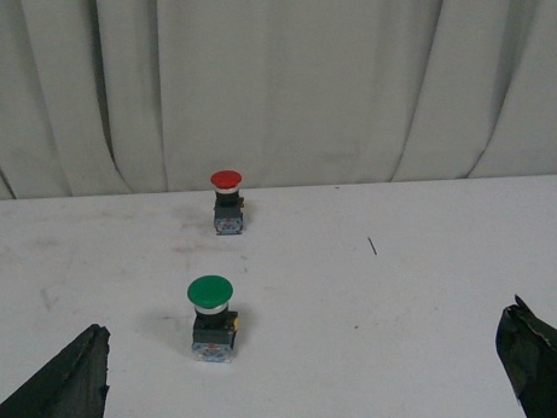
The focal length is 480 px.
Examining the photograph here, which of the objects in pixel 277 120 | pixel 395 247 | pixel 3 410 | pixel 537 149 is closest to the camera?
pixel 3 410

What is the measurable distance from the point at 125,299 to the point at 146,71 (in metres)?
0.280

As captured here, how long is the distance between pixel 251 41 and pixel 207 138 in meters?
0.142

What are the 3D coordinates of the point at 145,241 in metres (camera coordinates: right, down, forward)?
(-0.167, 0.040, 0.593)

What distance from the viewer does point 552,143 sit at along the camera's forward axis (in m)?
0.718

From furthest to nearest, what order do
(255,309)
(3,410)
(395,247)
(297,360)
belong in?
(395,247), (255,309), (297,360), (3,410)

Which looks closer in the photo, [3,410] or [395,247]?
[3,410]

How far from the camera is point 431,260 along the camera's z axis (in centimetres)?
56.6

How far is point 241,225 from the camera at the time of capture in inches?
23.75

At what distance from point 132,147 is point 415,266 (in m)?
0.394

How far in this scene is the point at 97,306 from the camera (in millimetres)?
489

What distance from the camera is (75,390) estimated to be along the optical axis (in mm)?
80

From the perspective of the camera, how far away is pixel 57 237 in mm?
599

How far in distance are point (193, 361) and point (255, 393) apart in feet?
0.215

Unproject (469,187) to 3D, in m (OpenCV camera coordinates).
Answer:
(0.278, -0.031, 0.721)

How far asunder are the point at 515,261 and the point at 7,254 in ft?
1.974

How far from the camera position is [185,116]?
626mm

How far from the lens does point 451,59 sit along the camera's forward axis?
2.029 ft

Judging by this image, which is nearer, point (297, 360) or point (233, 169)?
point (297, 360)

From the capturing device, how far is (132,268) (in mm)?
545

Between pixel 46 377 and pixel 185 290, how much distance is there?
0.442 meters

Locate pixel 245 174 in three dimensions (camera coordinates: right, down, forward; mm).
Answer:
(-48, -50, 698)

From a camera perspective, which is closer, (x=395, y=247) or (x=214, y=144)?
(x=395, y=247)
